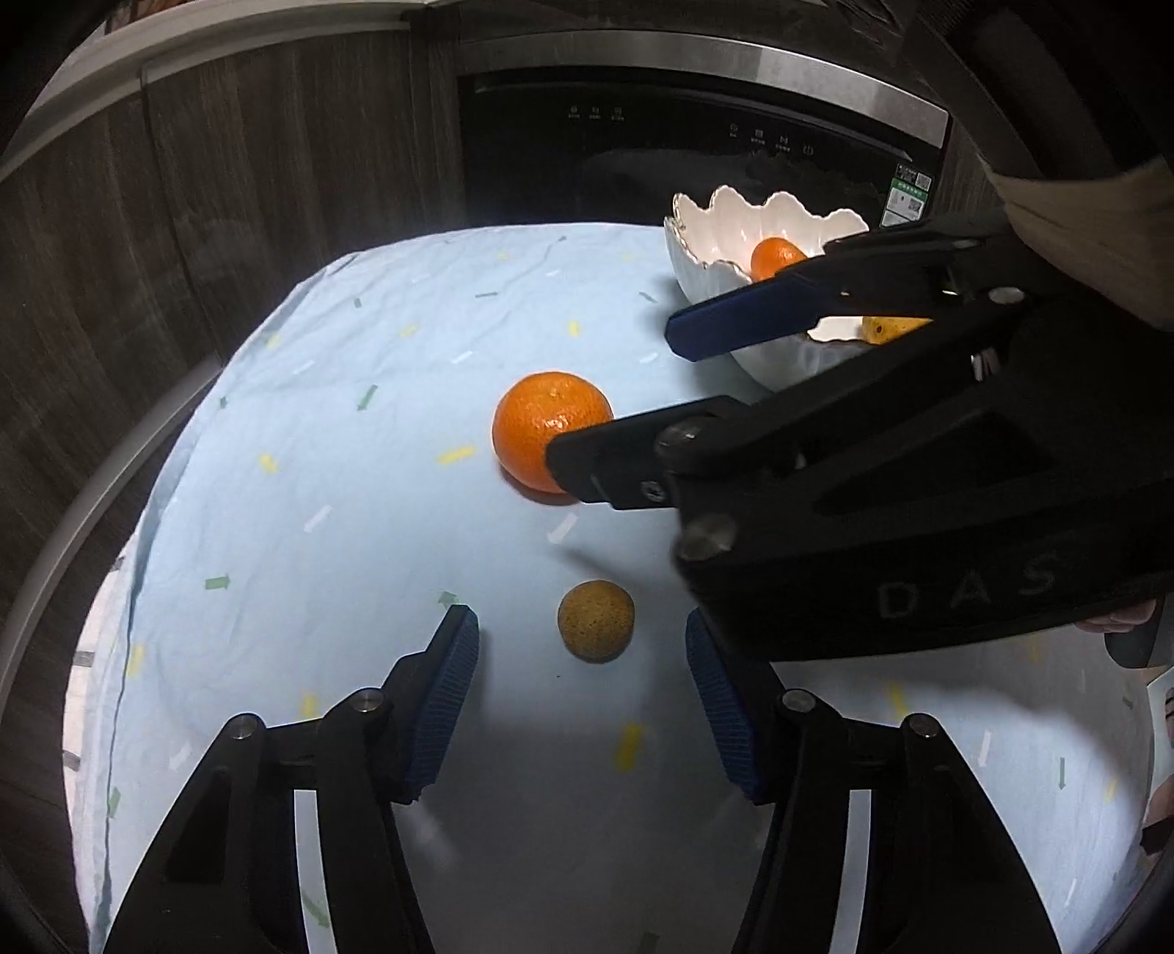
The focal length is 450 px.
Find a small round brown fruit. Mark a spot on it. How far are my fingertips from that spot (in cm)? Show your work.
Where the fingertips would meet: at (580, 617), depth ≈ 13.1 cm
Small round brown fruit: at (596, 621), depth ≈ 12.0 cm
Forward = object depth − fingertip depth = 12.0 − 13.1 = -1.1 cm
Right of the fingertips ≈ 0.4 cm
Down from the fingertips ≈ -0.2 cm
Distance = √(forward² + right² + down²) = √((-1.1)² + 0.4² + (-0.2)²) = 1.2 cm
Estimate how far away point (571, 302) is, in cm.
25.7
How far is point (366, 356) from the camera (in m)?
0.217
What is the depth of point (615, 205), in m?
0.470
